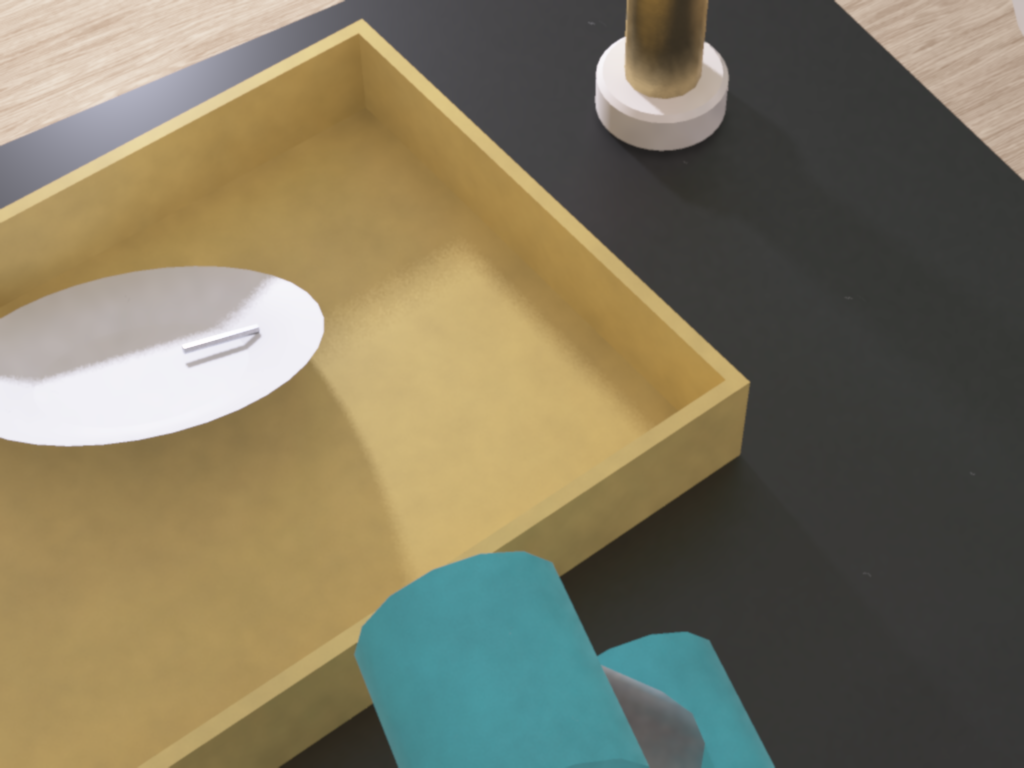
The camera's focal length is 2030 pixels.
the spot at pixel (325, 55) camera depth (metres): 1.38
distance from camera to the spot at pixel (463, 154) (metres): 1.35
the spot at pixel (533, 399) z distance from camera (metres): 1.29
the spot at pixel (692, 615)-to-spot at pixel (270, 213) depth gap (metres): 0.19
